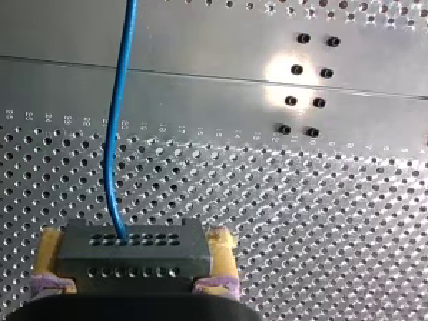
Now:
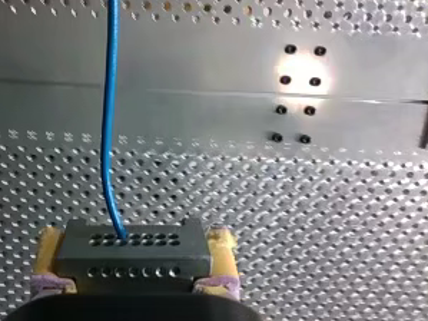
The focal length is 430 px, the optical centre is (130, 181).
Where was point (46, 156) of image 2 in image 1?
[43, 139]
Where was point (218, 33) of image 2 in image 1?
[229, 18]
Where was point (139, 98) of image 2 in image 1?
[144, 81]
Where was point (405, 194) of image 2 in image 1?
[410, 192]
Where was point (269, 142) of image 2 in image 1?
[276, 134]
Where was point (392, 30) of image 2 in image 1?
[407, 24]
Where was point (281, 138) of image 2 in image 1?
[288, 130]
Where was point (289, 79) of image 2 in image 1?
[301, 69]
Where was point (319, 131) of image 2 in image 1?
[328, 124]
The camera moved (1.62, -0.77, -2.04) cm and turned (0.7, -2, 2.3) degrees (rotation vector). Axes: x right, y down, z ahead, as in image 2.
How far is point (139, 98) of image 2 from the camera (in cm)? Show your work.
In image 1: (144, 81)
Lens distortion: small
Corrected for the turn = (144, 81) rotated by (-0.7, 2, -2.3) degrees = (155, 86)
Shift in x = 155 - 139 = 16 px
Pixels from centre = 155 - 130 = 25 px
Depth = (focal length · move right - pixels from centre · move ahead) / shift = (430 · 1.62 - 25 · (-2.04)) / 16 = (696.6 - (-51)) / 16 = 747.6 / 16 = 46.7 cm
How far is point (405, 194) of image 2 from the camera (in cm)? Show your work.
In image 1: (410, 192)
Lens distortion: small
Corrected for the turn = (410, 192) rotated by (-0.7, 2, -2.3) degrees = (432, 186)
Shift in x = 432 - 405 = 27 px
Pixels from centre = 432 - 130 = 302 px
Depth = (focal length · move right - pixels from centre · move ahead) / shift = (430 · 1.62 - 302 · (-2.04)) / 27 = (696.6 - (-616.08)) / 27 = 1312.68 / 27 = 48.6 cm
